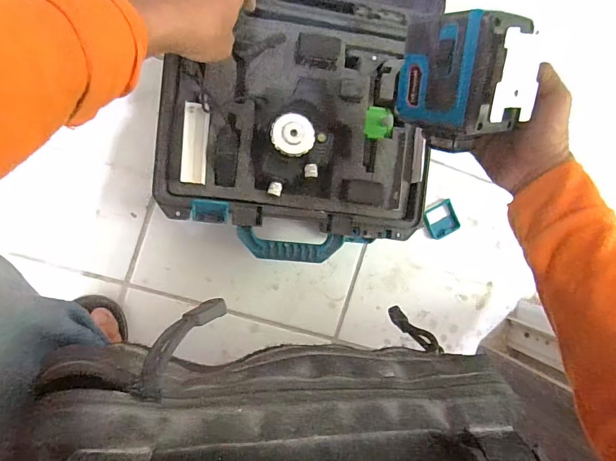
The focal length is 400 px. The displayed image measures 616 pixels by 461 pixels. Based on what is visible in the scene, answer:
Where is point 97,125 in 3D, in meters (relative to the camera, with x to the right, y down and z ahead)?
(-0.270, -0.135, 0.502)

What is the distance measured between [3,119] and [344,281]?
46.2 centimetres

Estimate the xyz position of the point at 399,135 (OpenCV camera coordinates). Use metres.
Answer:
(0.117, -0.122, 0.517)

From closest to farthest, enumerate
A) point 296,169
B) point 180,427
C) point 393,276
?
point 180,427
point 296,169
point 393,276

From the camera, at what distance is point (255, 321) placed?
0.569 m

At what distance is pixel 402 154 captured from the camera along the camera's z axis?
1.706 ft

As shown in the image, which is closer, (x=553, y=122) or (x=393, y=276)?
(x=553, y=122)

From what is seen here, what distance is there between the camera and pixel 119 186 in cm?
52.1

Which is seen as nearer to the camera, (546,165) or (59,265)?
(546,165)

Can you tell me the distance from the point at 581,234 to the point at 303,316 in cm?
36.6

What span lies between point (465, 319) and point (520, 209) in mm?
300

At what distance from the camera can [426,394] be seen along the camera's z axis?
0.195m

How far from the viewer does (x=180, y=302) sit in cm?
54.1

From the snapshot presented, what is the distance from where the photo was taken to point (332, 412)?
0.175m

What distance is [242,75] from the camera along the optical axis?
0.479m

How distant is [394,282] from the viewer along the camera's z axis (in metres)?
0.606

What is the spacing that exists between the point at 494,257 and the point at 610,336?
377 millimetres

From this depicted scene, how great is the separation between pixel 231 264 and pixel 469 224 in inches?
14.65

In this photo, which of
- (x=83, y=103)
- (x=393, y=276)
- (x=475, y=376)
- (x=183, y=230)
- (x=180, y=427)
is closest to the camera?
(x=180, y=427)

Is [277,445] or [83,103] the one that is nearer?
[277,445]

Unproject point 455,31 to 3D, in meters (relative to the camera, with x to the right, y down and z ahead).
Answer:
(0.127, -0.173, 0.349)

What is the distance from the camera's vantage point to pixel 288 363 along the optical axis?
19.3cm

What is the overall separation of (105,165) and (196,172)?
15.6cm
